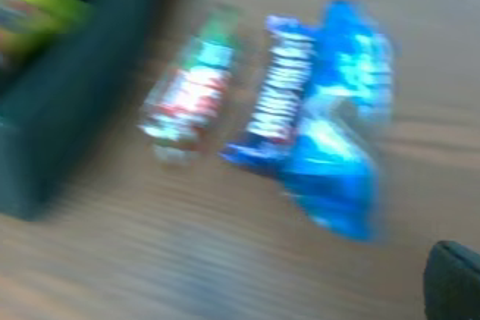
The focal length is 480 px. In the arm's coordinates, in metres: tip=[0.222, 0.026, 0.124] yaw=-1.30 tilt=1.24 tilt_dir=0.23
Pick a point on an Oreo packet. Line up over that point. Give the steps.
Oreo packet: at (260, 147)
Where the gripper would land: below the image
Error right in the image ~ 0.055 m
Error up in the image ~ 0.142 m
Image right, in the arm's axes = (cos(yaw), sin(yaw)) = (cos(-1.30), sin(-1.30)) = (0.267, -0.964)
Image up, in the arm's axes = (-sin(yaw), cos(yaw)) = (0.964, 0.267)
Move = error right * image right + error up * image up = 0.055 * (0.267, -0.964) + 0.142 * (0.964, 0.267) = (0.152, -0.015) m
Target = tip + move = (0.222, 0.026) + (0.152, -0.015) = (0.374, 0.011) m
Length of the move = sqrt(0.152**2 + (-0.015)**2) = 0.153 m
Lined up already (within 0.02 m)? 0.153 >= 0.02, so no
